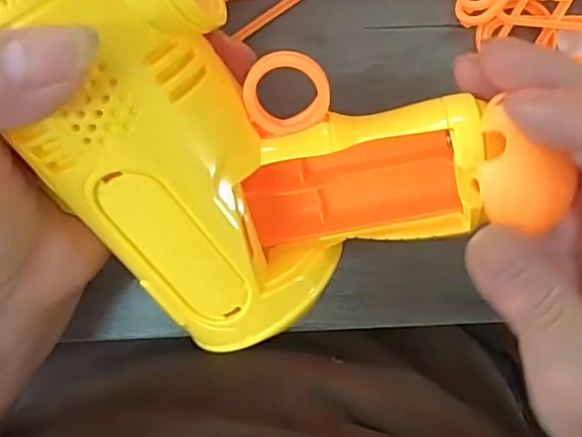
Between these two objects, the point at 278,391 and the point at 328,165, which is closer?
the point at 328,165

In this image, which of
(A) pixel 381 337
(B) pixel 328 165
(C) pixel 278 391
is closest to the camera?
(B) pixel 328 165

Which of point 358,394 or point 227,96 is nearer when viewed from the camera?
point 227,96

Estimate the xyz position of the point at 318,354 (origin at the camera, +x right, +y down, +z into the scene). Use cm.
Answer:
(1.4, 5.9, 26.4)

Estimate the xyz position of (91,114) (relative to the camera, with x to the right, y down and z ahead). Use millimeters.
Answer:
(-47, -25, 142)

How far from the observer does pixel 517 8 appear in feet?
0.736

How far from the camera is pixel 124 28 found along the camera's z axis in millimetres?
139

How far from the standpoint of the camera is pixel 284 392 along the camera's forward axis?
0.246 meters

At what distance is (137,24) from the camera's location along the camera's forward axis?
5.54 inches

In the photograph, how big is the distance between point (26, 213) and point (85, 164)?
0.105 ft

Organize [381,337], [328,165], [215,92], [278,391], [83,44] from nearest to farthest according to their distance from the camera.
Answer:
[83,44] < [215,92] < [328,165] < [278,391] < [381,337]

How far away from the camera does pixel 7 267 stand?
0.170 m

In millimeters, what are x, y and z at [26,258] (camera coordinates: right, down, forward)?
(-73, 10, 174)

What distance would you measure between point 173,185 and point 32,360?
97mm

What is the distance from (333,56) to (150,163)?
0.123m

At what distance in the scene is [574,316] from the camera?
5.92 inches

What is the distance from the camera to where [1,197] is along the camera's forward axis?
0.159 meters

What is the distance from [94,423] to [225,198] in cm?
14.2

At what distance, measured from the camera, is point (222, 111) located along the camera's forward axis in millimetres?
158

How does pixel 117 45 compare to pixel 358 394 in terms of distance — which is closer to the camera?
pixel 117 45

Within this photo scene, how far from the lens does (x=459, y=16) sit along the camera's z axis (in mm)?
229
